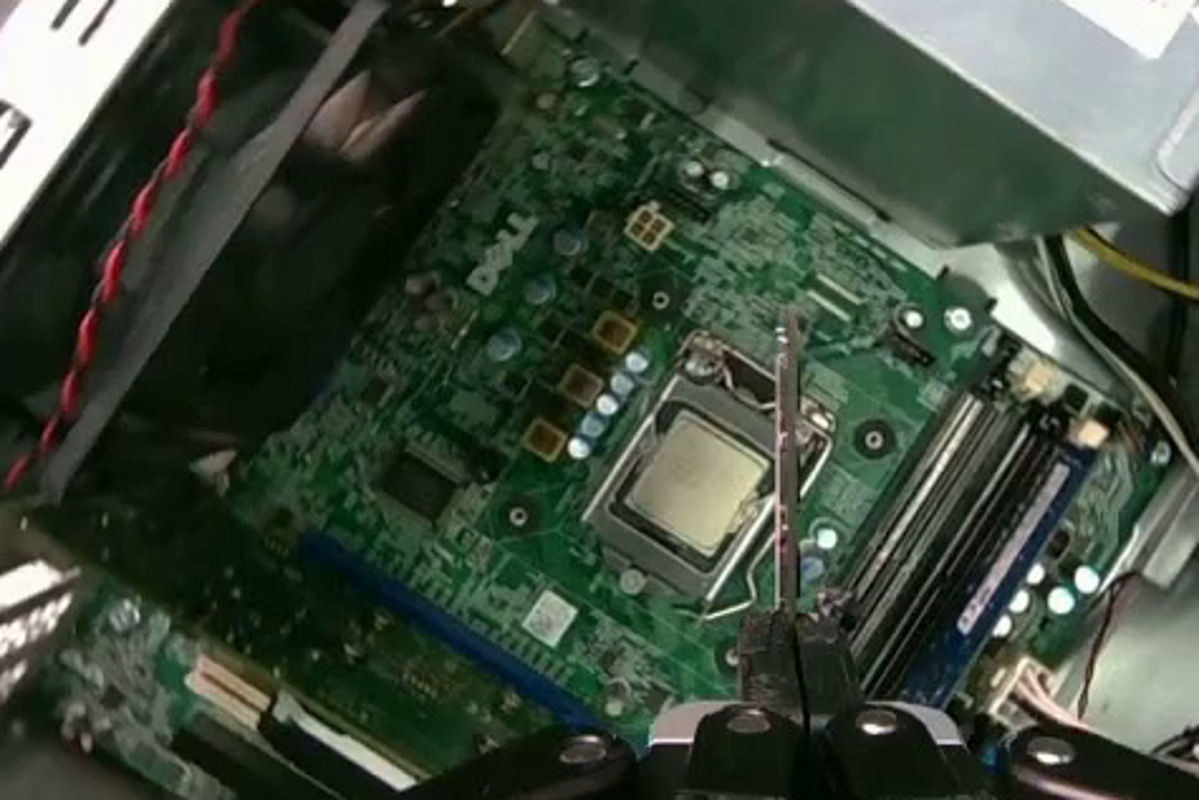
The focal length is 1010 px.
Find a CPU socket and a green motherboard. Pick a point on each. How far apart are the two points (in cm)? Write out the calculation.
CPU socket: pixel (680, 508), depth ≈ 28.7 cm
Green motherboard: pixel (412, 558), depth ≈ 29.0 cm
Offset in the image plane ≈ 7.9 cm
Depth offset = 29.0 - 28.7 = 0.3 cm
Total distance = √(offset in the image plane² + depth offset²) = √(7.9² + 0.3²) = 7.9 cm
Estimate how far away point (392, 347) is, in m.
0.292
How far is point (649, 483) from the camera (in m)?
0.286
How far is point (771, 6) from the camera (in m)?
0.181
